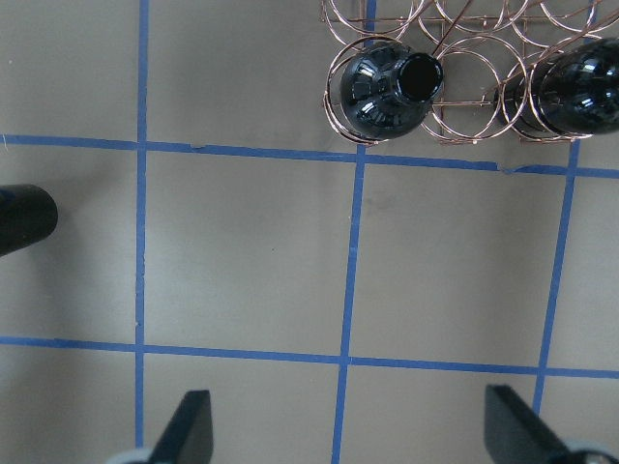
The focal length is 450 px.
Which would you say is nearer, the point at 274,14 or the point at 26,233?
the point at 26,233

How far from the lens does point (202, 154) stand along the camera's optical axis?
0.499 meters

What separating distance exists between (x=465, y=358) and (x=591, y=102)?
32.3 centimetres

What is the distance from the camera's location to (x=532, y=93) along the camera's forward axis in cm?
38.6

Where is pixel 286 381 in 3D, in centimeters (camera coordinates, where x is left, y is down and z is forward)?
(3.4, 18.4, 54.0)

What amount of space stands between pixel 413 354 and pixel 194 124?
1.205ft

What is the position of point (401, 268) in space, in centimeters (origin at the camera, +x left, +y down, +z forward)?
(-10.0, 4.6, 51.8)

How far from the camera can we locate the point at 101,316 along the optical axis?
528mm

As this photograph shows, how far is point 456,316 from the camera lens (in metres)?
0.526

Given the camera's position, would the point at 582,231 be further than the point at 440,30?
Yes

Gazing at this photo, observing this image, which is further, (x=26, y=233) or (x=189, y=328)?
(x=189, y=328)

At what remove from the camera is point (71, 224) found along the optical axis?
512 mm

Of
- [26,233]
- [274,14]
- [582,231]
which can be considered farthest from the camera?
[582,231]

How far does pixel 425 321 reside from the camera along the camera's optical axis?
527 millimetres

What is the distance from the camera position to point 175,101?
19.31 inches

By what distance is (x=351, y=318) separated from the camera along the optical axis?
0.528m

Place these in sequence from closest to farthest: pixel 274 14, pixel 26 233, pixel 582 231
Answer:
1. pixel 26 233
2. pixel 274 14
3. pixel 582 231

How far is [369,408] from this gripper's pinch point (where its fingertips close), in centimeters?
42.0

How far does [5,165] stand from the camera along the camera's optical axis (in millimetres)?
502

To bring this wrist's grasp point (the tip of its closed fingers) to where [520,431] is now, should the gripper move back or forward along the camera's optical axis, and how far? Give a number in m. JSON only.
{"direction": "back", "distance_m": 0.040}

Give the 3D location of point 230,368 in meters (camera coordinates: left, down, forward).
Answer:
(0.102, 0.168, 0.538)

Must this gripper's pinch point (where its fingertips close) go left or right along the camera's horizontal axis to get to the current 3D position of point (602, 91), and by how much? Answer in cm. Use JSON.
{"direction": "right", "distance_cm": 19.7}

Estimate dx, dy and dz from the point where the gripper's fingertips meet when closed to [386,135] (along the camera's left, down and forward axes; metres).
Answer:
(-0.043, -0.131, 0.182)

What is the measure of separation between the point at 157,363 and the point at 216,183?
0.756ft

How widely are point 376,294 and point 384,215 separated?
0.094 meters

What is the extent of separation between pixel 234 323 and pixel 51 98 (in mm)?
324

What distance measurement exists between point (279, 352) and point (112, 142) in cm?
30.7
